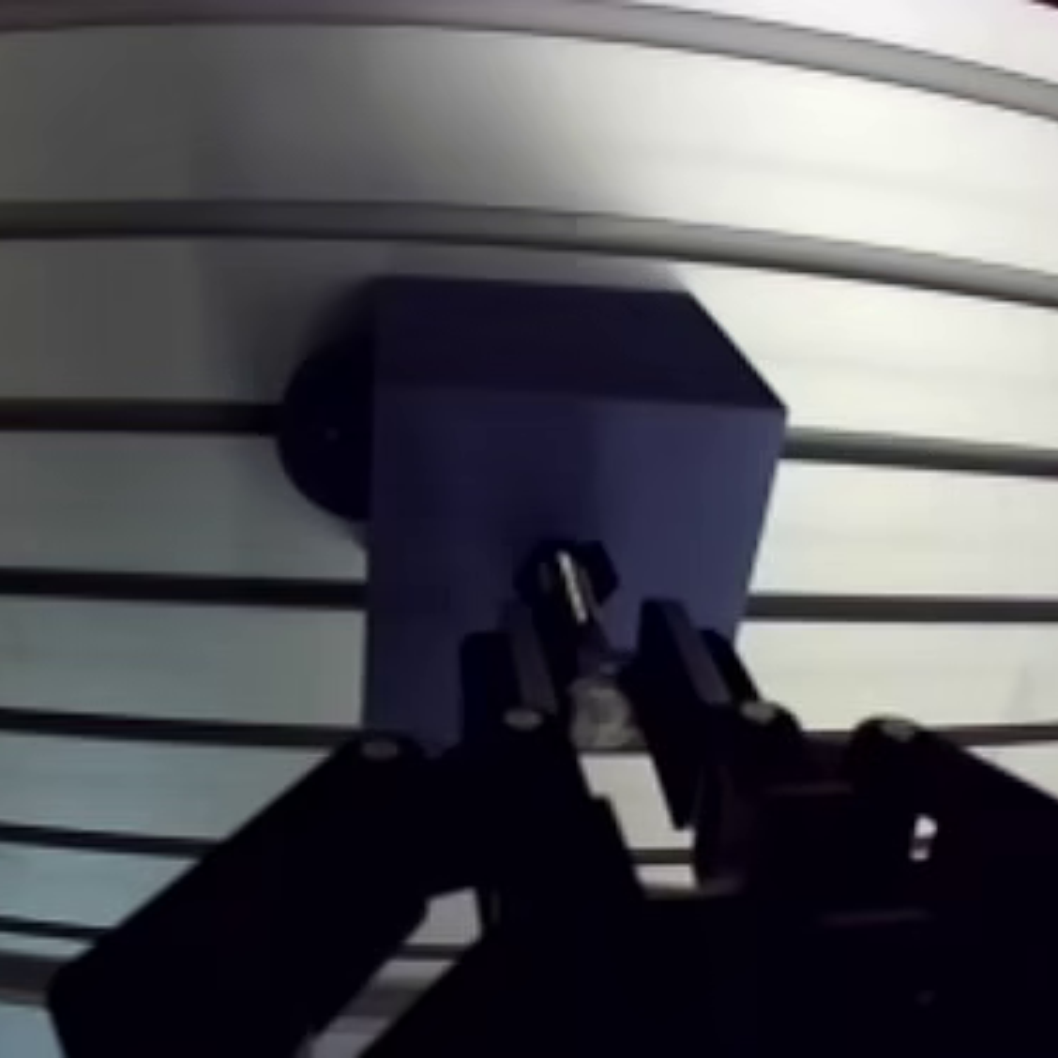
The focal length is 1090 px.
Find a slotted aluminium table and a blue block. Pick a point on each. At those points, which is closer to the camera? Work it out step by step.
Slotted aluminium table: pixel (4, 313), depth ~ 24.6 cm
Blue block: pixel (552, 451), depth ~ 18.8 cm
Comparison: 18.8 < 24.6
Closer: blue block
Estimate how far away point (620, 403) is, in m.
0.184
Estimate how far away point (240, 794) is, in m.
0.323
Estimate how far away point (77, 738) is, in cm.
31.3
